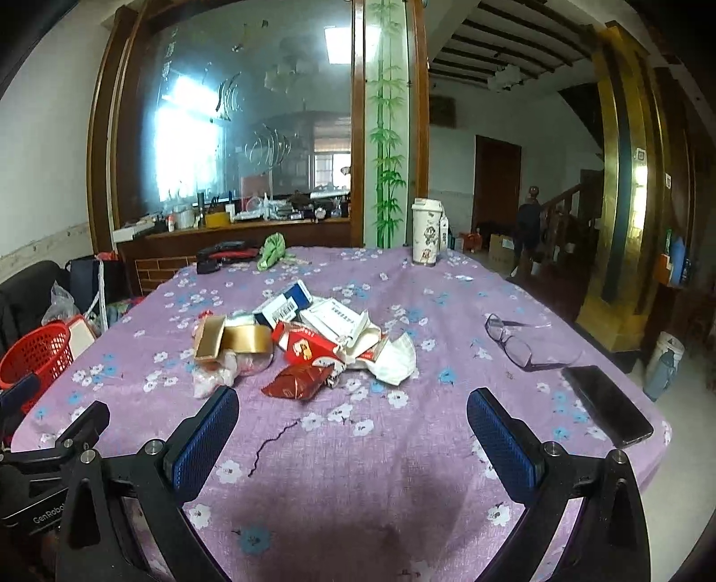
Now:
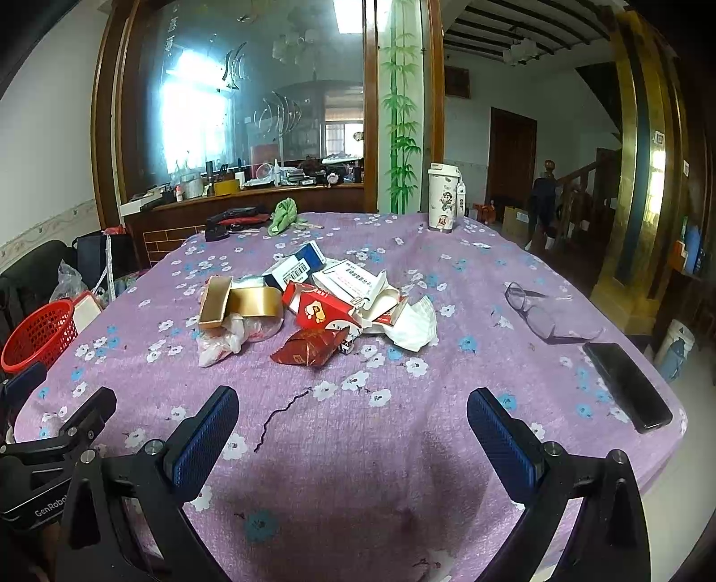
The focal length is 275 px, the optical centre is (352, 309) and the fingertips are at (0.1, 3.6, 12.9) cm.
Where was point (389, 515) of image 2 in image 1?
[372, 531]
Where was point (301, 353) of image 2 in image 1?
[290, 387]
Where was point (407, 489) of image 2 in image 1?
[389, 508]
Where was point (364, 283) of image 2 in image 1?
[348, 322]
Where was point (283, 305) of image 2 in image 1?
[273, 342]
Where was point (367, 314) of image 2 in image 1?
[350, 351]
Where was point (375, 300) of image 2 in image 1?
[358, 338]
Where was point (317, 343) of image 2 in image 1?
[305, 378]
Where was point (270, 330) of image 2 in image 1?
[261, 365]
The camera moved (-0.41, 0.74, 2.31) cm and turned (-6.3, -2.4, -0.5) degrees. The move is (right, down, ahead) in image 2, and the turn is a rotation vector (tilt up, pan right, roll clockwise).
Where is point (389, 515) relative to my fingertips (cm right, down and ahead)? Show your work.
Match in image 1: (372, 531)
Lens distortion: too large to triangulate
Depth by eye ≈ 13.6 cm
Right of the camera ≈ 2.3 cm
Down from the camera ≈ 13.0 cm
From the fingertips = (right, down, depth) − fingertips = (2.3, 13.0, 13.6) − (0.1, 3.6, 12.9) = (2.2, 9.4, 0.7) cm
Is that point where the fingertips would close? no
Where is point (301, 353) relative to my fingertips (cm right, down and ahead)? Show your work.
Match in image 1: (290, 387)
Lens distortion: small
With the camera's turn undone = (290, 387) rotated by (6.3, 2.4, 0.5) degrees = (303, 354)
Shift in x = 303 − 301 = 2 px, too small to triangulate
Depth by eye ≈ 24.3 cm
Right of the camera ≈ -4.7 cm
Down from the camera ≈ 3.9 cm
From the fingertips = (right, down, depth) − fingertips = (-4.7, 3.9, 24.3) − (0.1, 3.6, 12.9) = (-4.8, 0.3, 11.4) cm
Is that point where the fingertips would close? no
